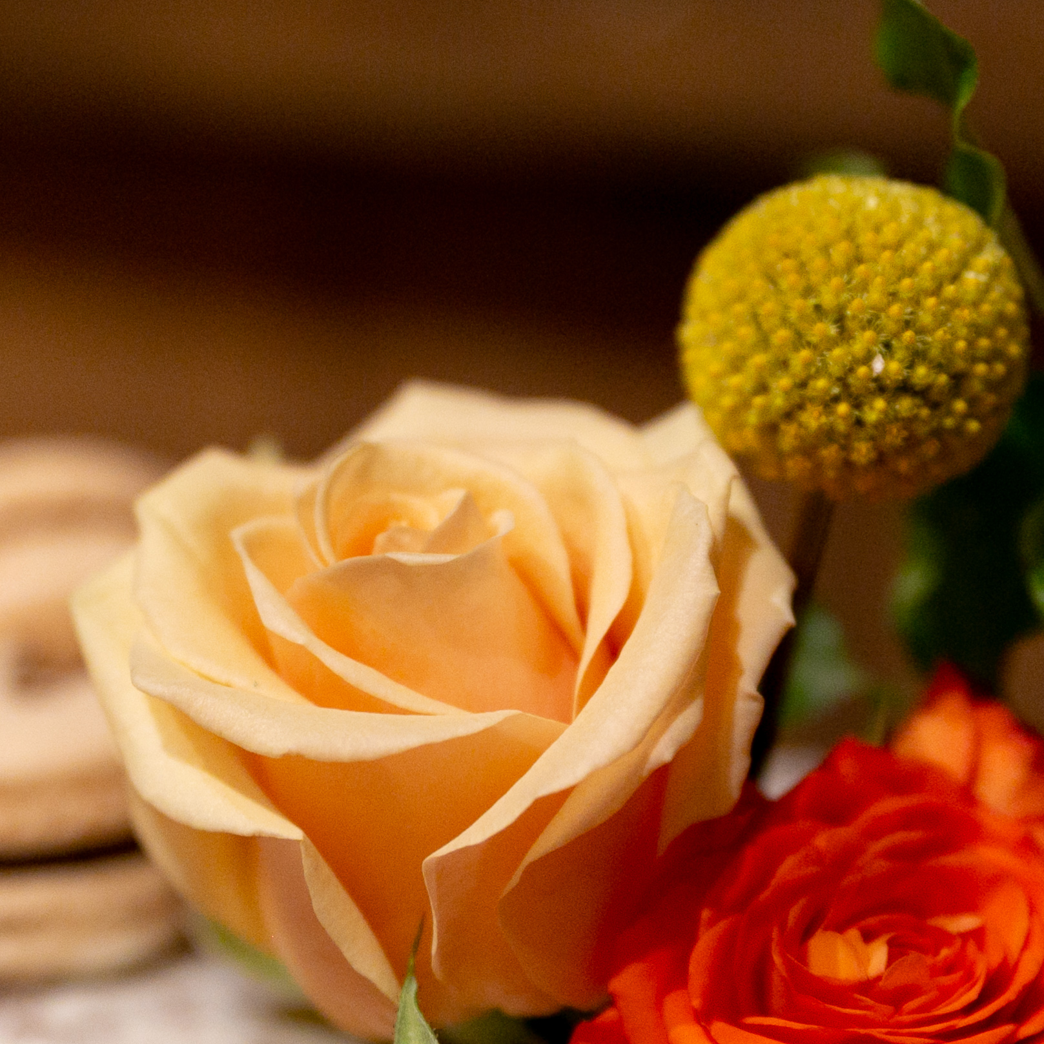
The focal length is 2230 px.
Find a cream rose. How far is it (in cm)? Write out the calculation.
Position in the image: (436, 687)
Endpoints: (137, 813), (773, 552)
Size in the image = √((773 - 137)² + (813 - 552)²) = 687 px
Real size ≈ 6.7 cm
Depth = focal length × real size / size in the image = 2230 × 6.7 / 687 = 21.7 cm
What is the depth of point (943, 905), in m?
0.209
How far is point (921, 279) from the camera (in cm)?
20.9
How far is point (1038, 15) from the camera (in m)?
0.378
